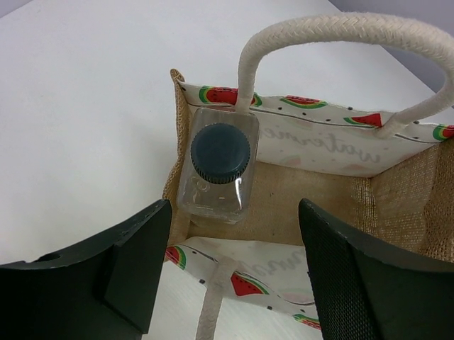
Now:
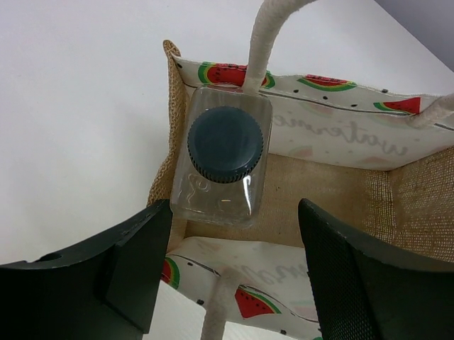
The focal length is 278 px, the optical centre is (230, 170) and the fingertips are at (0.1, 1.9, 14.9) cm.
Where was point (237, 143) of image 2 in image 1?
[230, 152]
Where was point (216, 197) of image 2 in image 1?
[214, 195]
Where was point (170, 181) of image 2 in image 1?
[177, 183]
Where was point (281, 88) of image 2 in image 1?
[268, 106]
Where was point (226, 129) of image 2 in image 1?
[221, 140]
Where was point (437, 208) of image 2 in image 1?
[403, 207]
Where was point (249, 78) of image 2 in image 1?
[240, 98]
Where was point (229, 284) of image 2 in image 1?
[224, 268]
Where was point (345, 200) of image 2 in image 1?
[332, 204]
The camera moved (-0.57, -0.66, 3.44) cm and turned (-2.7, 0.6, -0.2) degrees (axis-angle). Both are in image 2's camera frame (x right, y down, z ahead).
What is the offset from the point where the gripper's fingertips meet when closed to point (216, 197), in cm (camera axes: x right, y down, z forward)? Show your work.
Match in image 1: (214, 195)
Lens distortion: small
Corrected for the turn = (214, 195) rotated by (2.7, -0.6, 0.2) degrees = (211, 182)
Disparity in y = 182 - 197 = -15 px
Pixels from centre = 182 - 170 = 12 px
Depth = (focal length * move down - pixels from centre * move ahead) / disparity = (278 * (-0.66) - 12 * 3.44) / (-15) = (-183.48 - 41.28) / (-15) = -224.76 / (-15) = 15.0 cm
Right of the camera = (x - centre x) * depth / focal length = (216 - 230) * 15.0 / 278 = -0.8 cm
Down from the camera = (y - centre y) * depth / focal length = (197 - 170) * 15.0 / 278 = 1.5 cm
From the fingertips = (right, down, depth) - fingertips = (-0.8, 1.5, 15.0) - (0.1, 1.9, 14.9) = (-0.9, -0.4, 0.1) cm
Is that point where the fingertips would close? yes
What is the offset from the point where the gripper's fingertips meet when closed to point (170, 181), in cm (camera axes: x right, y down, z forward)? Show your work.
Match in image 1: (177, 183)
Lens distortion: small
Corrected for the turn = (177, 183) rotated by (2.7, -0.6, 0.2) degrees = (174, 170)
Disparity in y = 170 - 181 = -11 px
Pixels from centre = 170 - 170 = 0 px
Depth = (focal length * move down - pixels from centre * move ahead) / disparity = (278 * (-0.66) - 0 * 3.44) / (-11) = (-183.48 - 0) / (-11) = -183.48 / (-11) = 16.7 cm
Right of the camera = (x - centre x) * depth / focal length = (170 - 230) * 16.7 / 278 = -3.6 cm
Down from the camera = (y - centre y) * depth / focal length = (181 - 170) * 16.7 / 278 = 0.7 cm
From the fingertips = (right, down, depth) - fingertips = (-3.6, 0.7, 16.7) - (0.1, 1.9, 14.9) = (-3.7, -1.2, 1.8) cm
Is that point where the fingertips would close? no
